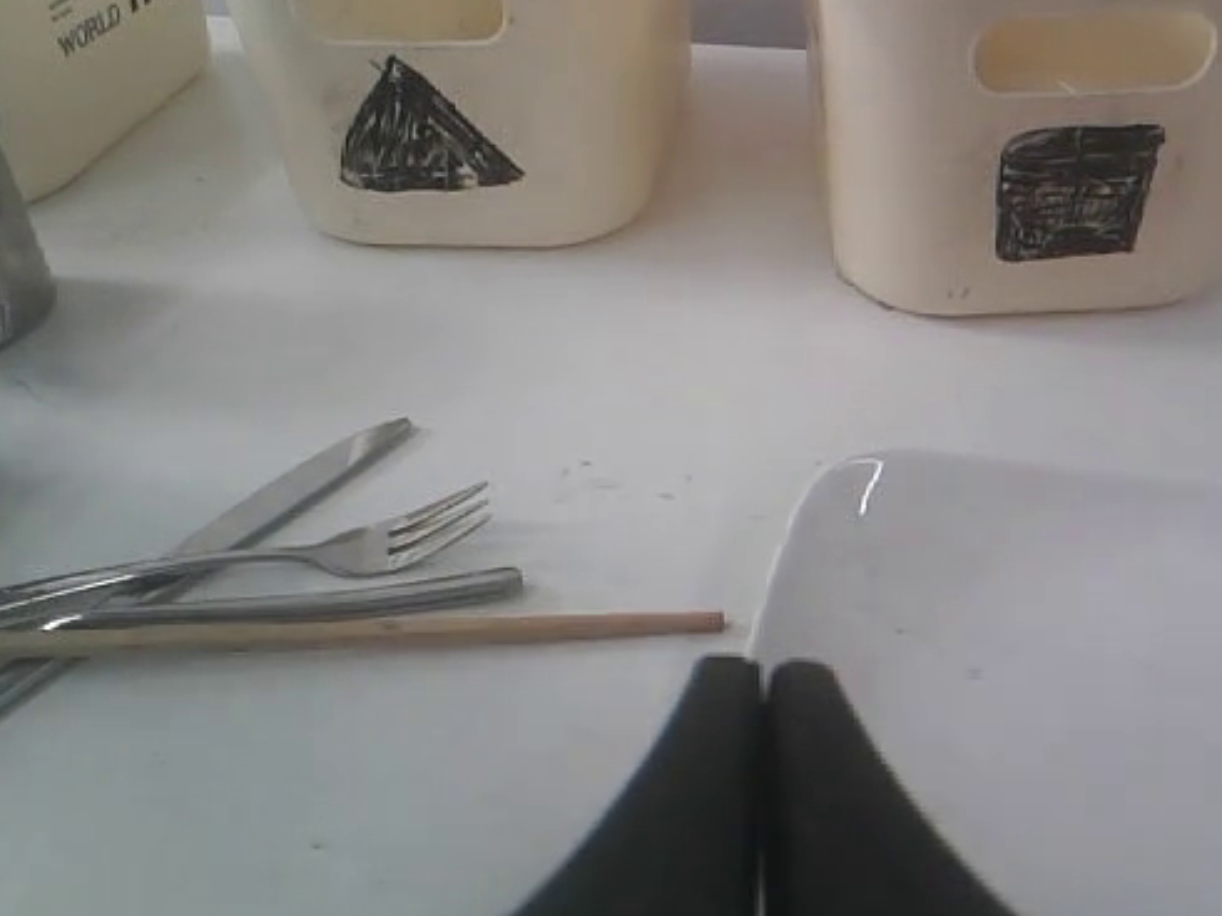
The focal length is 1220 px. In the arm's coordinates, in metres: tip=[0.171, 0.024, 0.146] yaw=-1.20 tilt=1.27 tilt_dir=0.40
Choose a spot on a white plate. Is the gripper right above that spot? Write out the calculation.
White plate: pixel (1166, 718)
Where the gripper would land: below the picture
Gap right in the picture ≈ 0.097 m
Gap up in the picture ≈ 0.135 m
Picture right, in the arm's axes = (cos(yaw), sin(yaw)) = (cos(-1.20), sin(-1.20)) = (0.362, -0.932)
Picture up, in the arm's axes = (-sin(yaw), cos(yaw)) = (0.932, 0.362)
Move = gap right × picture right + gap up × picture up = 0.097 × (0.362, -0.932) + 0.135 × (0.932, 0.362) = (0.161, -0.042) m
Goal = tip + move = (0.171, 0.024) + (0.161, -0.042) = (0.332, -0.018) m
Length of the move = √(0.161² + (-0.042)²) = 0.166 m
Lined up (within 0.02 m)? 0.166 ≥ 0.02, so no
